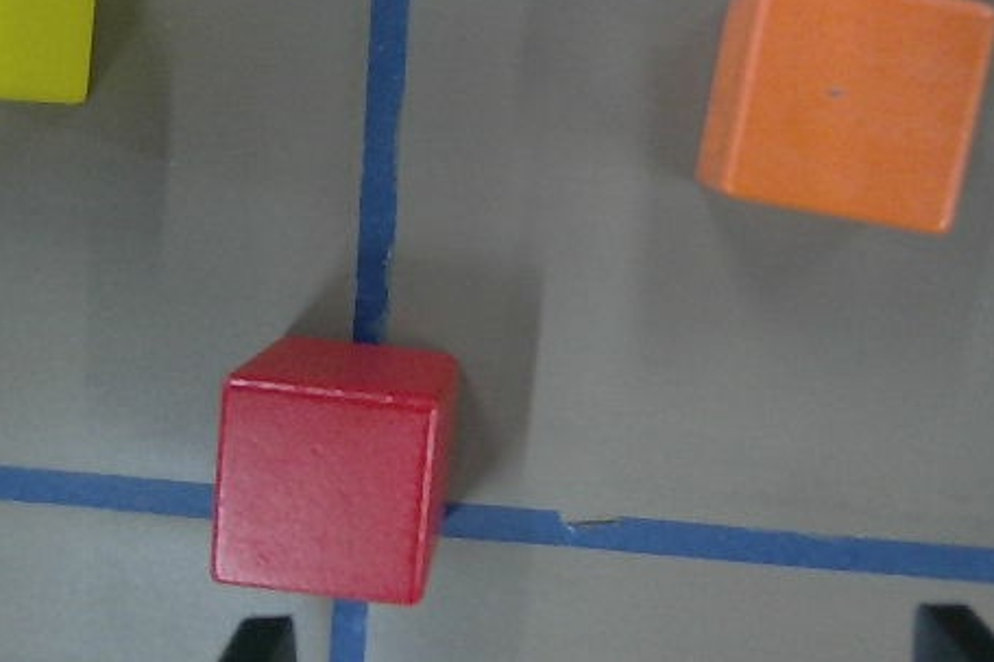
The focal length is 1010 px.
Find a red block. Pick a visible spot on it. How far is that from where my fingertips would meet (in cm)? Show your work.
Where the fingertips would meet: pixel (597, 632), depth ≈ 16.0 cm
Red block: pixel (336, 430), depth ≈ 21.9 cm
Ahead = object depth - fingertip depth = 21.9 - 16.0 = 5.9 cm
Right of the fingertips ≈ -5.2 cm
Down from the fingertips ≈ -2.3 cm
Total distance = √(ahead² + right² + down²) = √(5.9² + (-5.2)² + (-2.3)²) = 8.2 cm
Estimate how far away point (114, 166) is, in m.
0.264
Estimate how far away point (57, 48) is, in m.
0.239
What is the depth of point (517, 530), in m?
0.272
